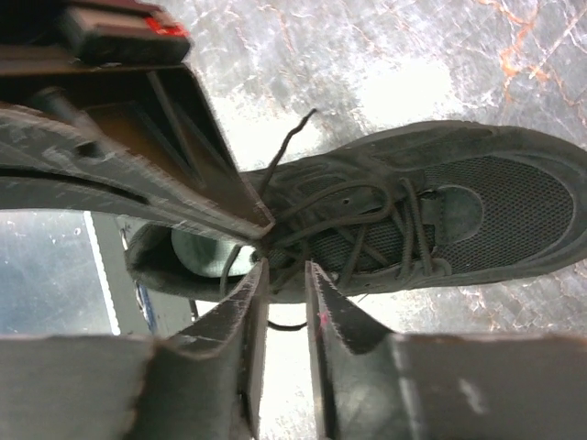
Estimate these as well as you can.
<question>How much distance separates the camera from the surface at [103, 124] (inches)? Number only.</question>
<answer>4.9</answer>
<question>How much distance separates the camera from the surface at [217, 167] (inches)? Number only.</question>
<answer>6.2</answer>
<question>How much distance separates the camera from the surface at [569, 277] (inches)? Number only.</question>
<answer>8.5</answer>
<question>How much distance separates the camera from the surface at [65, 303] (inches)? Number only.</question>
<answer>17.7</answer>
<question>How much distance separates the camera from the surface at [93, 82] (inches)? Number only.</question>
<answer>4.6</answer>
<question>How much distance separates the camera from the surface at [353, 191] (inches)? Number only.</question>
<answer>7.4</answer>
